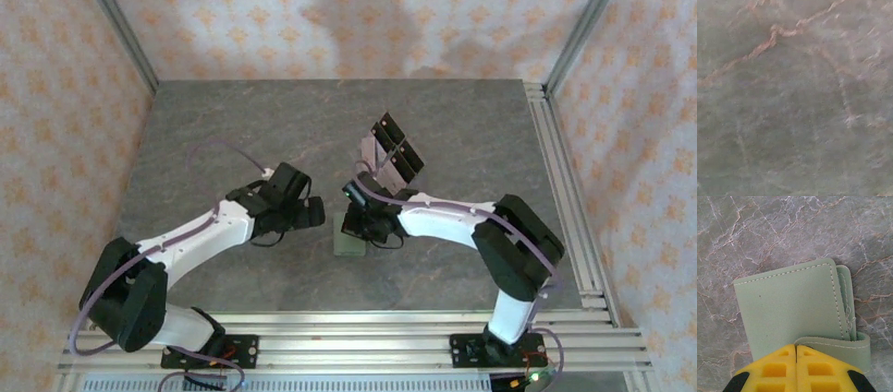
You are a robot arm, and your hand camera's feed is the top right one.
What distance is the marble table seen at (761, 12) from the camera at, in mm? Just the number. -> 160
What depth does the camera see the point at (734, 123) at, in mm? Just the number. -> 166
Depth of the point at (788, 66) from the viewer, in mm? Just the number. -> 165
how far the marble table seen at (761, 12) from the point at (751, 147)
I need it in mm. Just the number. -> 61
Camera distance of the point at (847, 9), in mm? Just the number. -> 164
Say how far the point at (858, 174) is from the point at (789, 64). I need it in mm. Just the number. -> 62
Depth of the point at (751, 147) from the viewer, in mm? Just the number. -> 169
